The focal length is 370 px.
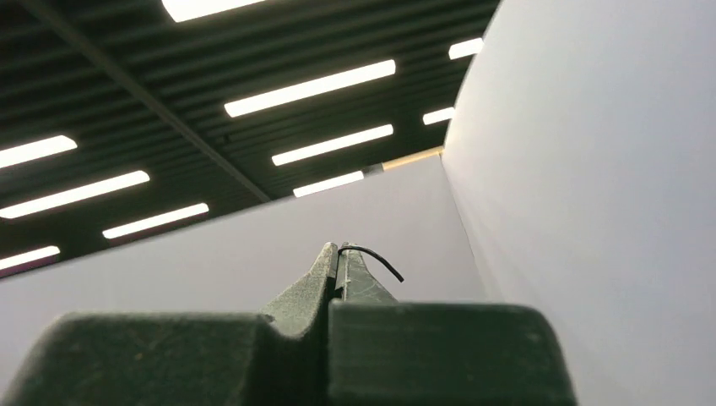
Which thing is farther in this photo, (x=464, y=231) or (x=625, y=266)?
(x=464, y=231)

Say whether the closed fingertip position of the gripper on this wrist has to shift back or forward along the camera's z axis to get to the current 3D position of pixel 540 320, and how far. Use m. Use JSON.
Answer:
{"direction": "back", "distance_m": 0.116}

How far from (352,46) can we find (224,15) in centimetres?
74.3

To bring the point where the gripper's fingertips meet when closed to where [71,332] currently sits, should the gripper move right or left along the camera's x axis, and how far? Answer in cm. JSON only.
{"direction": "left", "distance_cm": 1.7}

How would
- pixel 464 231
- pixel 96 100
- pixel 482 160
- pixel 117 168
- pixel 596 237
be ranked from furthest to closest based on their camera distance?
1. pixel 117 168
2. pixel 96 100
3. pixel 464 231
4. pixel 482 160
5. pixel 596 237

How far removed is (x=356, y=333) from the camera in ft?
0.106

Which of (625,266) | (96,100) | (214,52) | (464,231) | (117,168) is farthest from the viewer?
(117,168)

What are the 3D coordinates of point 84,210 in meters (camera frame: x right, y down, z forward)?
(-2.695, 0.033, 3.552)

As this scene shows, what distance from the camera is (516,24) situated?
32.7 centimetres

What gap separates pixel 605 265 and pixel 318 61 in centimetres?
224.3

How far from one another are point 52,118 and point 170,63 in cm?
93.2

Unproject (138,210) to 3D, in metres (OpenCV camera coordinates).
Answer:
(-2.328, 0.035, 3.833)

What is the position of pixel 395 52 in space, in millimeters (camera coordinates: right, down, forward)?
(240, -1002, 2379)

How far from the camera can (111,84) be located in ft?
7.009

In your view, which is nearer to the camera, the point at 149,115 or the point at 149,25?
the point at 149,25

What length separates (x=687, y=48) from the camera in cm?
18.8

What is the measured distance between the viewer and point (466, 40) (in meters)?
2.420

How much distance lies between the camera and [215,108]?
246.9 cm

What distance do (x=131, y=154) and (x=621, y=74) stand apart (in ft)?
10.832

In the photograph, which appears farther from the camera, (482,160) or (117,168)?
(117,168)

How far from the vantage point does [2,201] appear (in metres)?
3.083

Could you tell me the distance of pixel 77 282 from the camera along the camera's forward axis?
0.835 meters

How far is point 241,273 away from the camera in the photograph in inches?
32.66

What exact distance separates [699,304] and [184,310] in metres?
0.859

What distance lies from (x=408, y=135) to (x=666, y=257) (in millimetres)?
3466

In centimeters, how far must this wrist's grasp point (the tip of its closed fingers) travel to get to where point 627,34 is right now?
22.0

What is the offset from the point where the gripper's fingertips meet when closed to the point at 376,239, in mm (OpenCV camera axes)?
(49, 56, 672)
